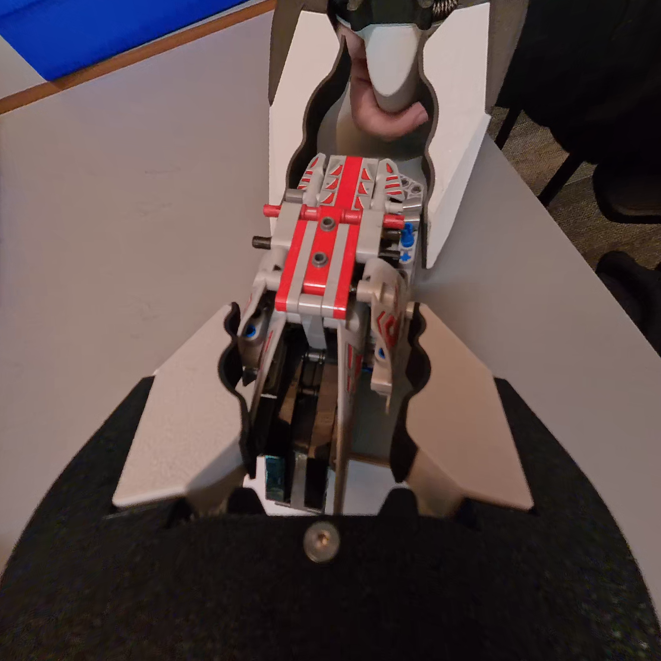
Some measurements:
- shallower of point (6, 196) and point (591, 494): point (591, 494)
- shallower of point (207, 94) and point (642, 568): point (642, 568)
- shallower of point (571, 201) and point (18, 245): point (18, 245)
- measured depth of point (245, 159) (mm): 249
